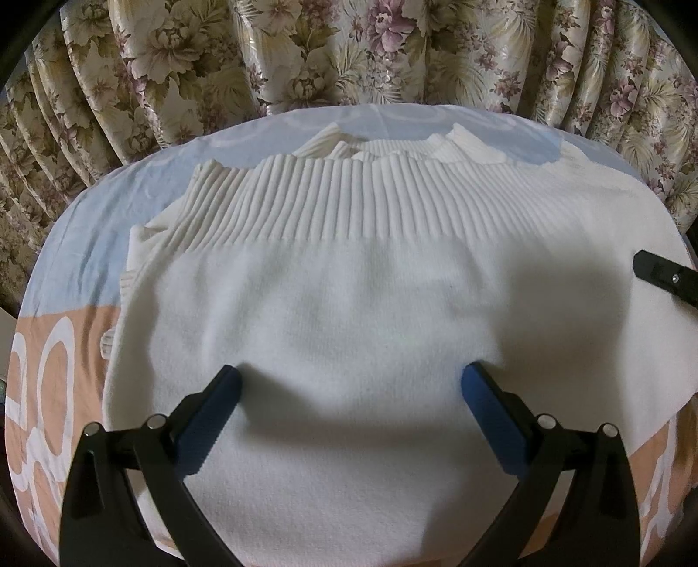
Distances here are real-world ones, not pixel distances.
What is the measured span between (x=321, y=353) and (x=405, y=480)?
6.5 cm

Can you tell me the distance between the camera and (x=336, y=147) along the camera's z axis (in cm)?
19.6

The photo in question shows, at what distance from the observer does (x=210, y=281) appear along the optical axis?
0.129 m

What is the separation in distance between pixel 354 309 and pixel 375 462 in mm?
68

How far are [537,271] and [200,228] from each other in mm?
204

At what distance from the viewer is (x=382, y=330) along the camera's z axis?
0.375ft

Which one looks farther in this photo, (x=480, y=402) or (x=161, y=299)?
(x=161, y=299)

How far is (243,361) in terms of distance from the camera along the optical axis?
0.357ft

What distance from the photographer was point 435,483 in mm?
82

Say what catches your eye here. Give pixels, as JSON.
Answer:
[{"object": "pleated floral curtain", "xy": [306, 52]}, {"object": "ribbed hem band", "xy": [350, 200]}]

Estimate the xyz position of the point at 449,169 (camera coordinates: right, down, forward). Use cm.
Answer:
(8.0, -9.3, 18.9)

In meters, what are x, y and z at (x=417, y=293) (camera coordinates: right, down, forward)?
(0.032, 0.003, 0.124)

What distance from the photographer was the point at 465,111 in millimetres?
257

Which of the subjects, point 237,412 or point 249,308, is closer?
point 237,412

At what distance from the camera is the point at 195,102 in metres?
0.361

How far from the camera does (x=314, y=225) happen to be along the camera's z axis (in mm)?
150

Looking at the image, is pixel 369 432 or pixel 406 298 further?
pixel 406 298

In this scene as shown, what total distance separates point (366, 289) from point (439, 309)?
0.116 ft
